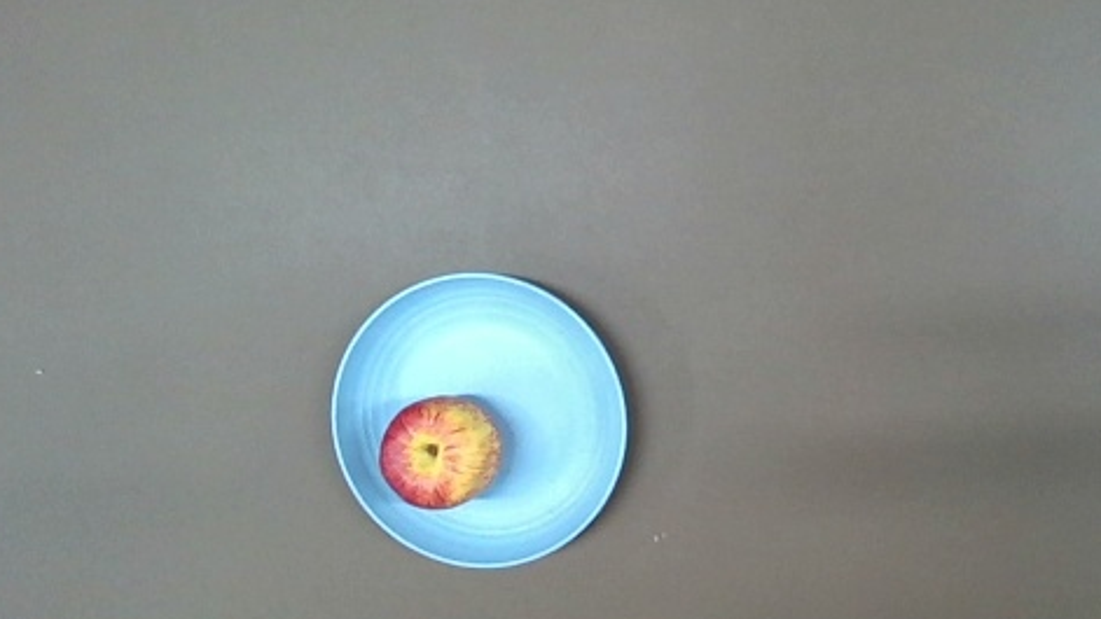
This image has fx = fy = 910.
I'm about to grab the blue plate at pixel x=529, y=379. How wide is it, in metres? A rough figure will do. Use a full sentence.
The blue plate at pixel x=529, y=379 measures 0.20 metres across.
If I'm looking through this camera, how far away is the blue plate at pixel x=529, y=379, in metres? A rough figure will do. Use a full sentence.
From the viewpoint of this photo, the blue plate at pixel x=529, y=379 is 0.61 metres away.
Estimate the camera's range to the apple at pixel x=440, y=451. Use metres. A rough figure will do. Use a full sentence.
The apple at pixel x=440, y=451 sits 0.56 metres from the camera.
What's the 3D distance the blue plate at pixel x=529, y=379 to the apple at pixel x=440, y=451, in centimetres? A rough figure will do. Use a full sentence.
The segment joining the blue plate at pixel x=529, y=379 and the apple at pixel x=440, y=451 has a length of 8 centimetres.
